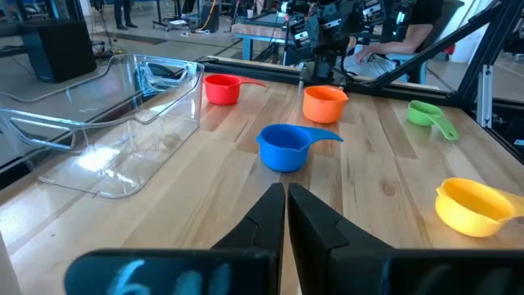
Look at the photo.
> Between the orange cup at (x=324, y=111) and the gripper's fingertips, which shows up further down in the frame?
The gripper's fingertips are further down in the frame.
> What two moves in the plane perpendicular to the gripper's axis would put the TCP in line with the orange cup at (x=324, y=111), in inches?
Move 4.1 in to the right and 1.9 in down.
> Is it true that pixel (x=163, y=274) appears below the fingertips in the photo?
Yes.
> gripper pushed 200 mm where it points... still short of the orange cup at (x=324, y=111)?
Yes
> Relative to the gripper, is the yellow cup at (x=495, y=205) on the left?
No
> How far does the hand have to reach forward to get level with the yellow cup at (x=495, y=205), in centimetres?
About 17.8 cm along the axis.
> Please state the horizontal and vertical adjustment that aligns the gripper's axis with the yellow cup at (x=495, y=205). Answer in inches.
To line the gripper up with the yellow cup at (x=495, y=205) in its own frame, it should move 10.5 in to the right and 4.5 in down.
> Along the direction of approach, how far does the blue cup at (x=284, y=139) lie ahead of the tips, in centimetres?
It's 30.7 cm.
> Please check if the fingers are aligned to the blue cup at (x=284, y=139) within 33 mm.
No
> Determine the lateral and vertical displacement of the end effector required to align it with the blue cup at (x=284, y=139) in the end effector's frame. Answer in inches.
Aligning the claw with the blue cup at (x=284, y=139) in the gripper's own frame takes 0.8 in to the right and 2.9 in down.
